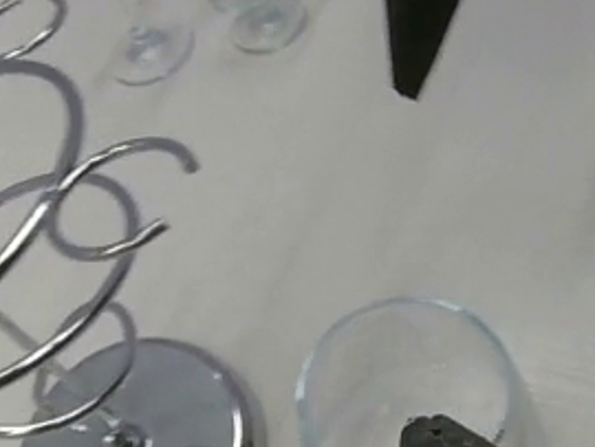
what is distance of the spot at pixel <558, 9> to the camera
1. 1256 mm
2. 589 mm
2. 589 mm

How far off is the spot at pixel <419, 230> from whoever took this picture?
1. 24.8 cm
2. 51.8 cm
2. 51.8 cm

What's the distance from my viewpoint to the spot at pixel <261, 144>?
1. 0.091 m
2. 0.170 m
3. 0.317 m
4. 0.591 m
4. 0.591 m

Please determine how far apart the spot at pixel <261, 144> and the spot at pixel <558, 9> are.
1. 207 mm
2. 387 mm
1. 207 mm

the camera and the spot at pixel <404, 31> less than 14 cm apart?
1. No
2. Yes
1. No

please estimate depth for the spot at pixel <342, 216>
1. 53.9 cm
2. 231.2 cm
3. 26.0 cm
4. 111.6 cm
1. 53.9 cm

